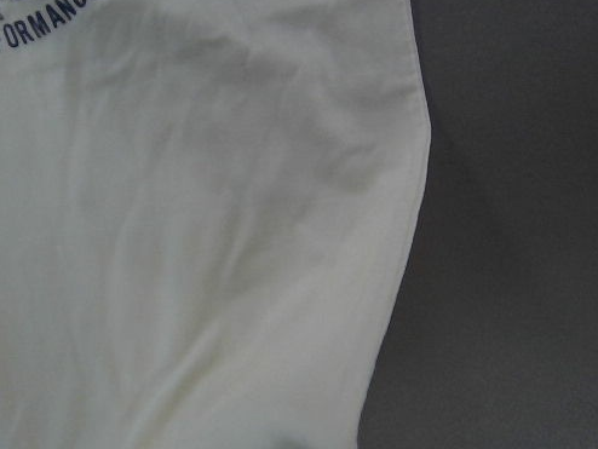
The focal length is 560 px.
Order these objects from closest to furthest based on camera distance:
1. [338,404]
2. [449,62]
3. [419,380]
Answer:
[338,404], [449,62], [419,380]

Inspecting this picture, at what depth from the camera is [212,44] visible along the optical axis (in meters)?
0.234

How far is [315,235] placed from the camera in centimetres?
23.9

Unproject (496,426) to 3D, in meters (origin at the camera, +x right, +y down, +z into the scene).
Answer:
(0.085, 0.086, 0.242)

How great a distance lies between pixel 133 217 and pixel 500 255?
15.9 cm

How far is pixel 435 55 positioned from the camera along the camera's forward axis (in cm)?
22.4

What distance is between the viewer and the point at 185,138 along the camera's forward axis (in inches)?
9.52

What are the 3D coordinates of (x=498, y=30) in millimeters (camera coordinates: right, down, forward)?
(78, -76, 219)

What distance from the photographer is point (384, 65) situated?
0.739ft

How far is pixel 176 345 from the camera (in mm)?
257

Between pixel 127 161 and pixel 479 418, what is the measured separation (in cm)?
19.0

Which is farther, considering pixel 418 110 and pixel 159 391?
pixel 159 391

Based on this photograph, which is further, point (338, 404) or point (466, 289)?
point (466, 289)

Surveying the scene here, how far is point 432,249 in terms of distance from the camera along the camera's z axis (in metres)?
0.234

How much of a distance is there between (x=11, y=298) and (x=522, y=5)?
261mm

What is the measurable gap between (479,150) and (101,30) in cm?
16.9

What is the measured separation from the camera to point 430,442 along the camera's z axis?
24.8cm

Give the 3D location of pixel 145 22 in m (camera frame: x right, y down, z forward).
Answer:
(-0.065, -0.086, 0.237)

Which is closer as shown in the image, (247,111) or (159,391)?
(247,111)

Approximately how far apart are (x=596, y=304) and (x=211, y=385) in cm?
16.7

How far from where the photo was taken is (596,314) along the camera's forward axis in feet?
0.750

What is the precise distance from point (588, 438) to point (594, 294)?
62 millimetres

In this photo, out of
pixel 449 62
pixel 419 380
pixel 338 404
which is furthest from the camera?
pixel 419 380
